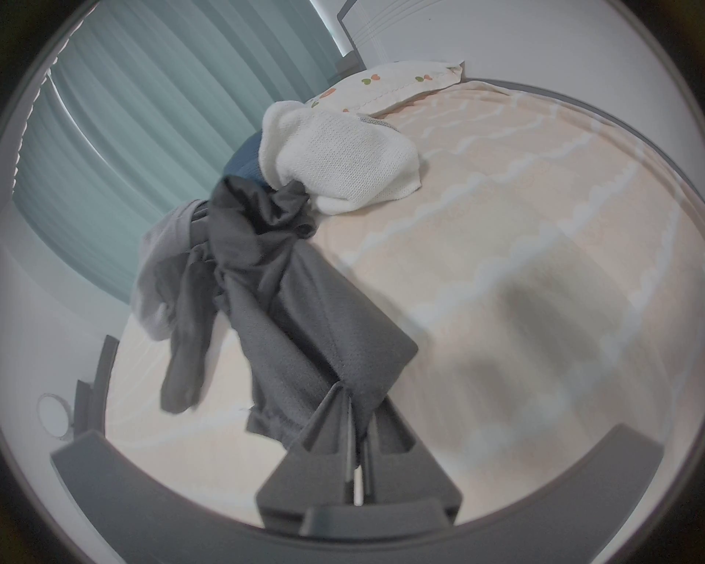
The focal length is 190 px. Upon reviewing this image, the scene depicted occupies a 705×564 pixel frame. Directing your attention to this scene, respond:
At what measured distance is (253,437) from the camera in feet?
0.355

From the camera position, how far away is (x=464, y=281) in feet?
0.344

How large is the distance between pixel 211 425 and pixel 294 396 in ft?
0.434

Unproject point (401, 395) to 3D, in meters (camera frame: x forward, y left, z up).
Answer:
(0.090, -0.026, -0.059)

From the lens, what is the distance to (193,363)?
150 millimetres

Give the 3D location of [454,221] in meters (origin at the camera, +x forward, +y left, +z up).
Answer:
(0.130, -0.077, 0.046)

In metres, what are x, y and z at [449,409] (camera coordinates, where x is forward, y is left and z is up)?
(0.076, -0.048, -0.062)

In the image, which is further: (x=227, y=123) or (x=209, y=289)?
(x=227, y=123)

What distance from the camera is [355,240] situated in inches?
6.47

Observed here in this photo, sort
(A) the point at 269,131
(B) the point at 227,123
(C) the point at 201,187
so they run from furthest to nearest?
1. (C) the point at 201,187
2. (B) the point at 227,123
3. (A) the point at 269,131

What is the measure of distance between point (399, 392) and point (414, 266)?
0.080 meters

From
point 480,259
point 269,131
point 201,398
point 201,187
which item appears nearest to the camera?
point 480,259

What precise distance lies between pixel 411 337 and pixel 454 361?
0.027m

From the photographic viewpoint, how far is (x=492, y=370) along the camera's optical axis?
0.248ft

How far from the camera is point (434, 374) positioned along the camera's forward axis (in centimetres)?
8.8

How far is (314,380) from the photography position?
95 millimetres

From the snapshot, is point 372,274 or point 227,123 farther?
point 227,123

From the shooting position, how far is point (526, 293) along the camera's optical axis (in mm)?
83

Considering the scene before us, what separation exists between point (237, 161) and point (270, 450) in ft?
1.070

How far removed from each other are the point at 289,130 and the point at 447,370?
0.693 feet

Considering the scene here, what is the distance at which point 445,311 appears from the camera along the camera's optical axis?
102 millimetres

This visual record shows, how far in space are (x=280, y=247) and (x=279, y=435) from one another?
0.459 feet

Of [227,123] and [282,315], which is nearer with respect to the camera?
[282,315]
